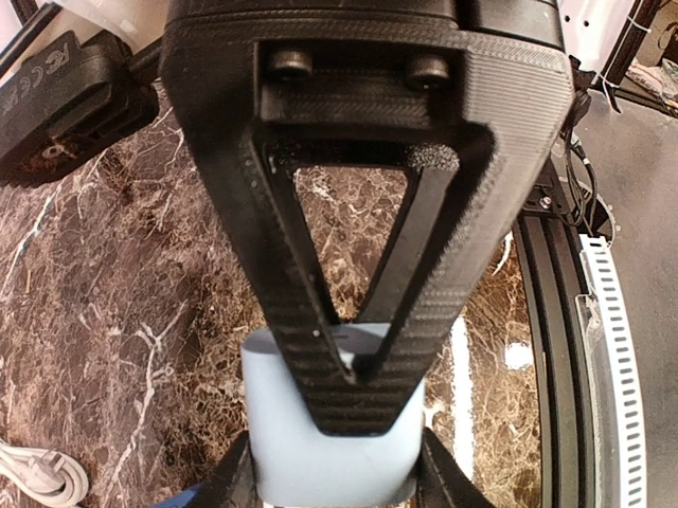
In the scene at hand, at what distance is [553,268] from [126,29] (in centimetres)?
38.4

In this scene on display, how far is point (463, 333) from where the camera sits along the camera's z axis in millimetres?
290

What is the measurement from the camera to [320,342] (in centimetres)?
6.4

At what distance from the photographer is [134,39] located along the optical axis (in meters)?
0.067

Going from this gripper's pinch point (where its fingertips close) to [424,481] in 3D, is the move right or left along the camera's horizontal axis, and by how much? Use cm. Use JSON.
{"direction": "right", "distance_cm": 2.1}

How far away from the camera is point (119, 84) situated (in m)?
0.067

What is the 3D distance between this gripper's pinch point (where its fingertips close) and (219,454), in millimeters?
201

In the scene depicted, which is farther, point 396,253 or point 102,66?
point 396,253

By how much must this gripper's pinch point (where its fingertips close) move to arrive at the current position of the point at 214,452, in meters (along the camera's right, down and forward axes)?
(-0.092, 0.099, 0.152)

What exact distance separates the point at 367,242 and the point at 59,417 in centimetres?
33.8

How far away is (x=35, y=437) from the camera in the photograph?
0.235 meters

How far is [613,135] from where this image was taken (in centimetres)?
41.9

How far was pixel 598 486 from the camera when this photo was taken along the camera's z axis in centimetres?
21.0

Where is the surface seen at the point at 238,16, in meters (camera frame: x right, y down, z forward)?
(-0.013, -0.033, 0.042)

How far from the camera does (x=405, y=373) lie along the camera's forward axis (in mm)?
65

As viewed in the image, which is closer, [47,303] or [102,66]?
[102,66]

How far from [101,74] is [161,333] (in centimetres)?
27.3

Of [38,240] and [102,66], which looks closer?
[102,66]

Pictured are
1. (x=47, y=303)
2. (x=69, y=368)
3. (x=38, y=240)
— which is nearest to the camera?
(x=69, y=368)

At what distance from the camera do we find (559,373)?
267 mm

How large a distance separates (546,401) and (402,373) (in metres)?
0.277

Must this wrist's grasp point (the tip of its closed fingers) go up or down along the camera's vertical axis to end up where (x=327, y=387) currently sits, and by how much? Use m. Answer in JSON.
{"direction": "up", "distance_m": 0.029}

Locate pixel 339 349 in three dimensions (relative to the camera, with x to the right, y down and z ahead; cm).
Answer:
(0.2, 1.9, 7.2)

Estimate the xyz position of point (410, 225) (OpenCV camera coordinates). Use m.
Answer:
(0.022, -0.008, 0.099)

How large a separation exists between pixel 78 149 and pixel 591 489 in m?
0.395

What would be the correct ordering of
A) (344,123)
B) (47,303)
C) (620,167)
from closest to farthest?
1. (344,123)
2. (47,303)
3. (620,167)

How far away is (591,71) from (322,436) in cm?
36.9
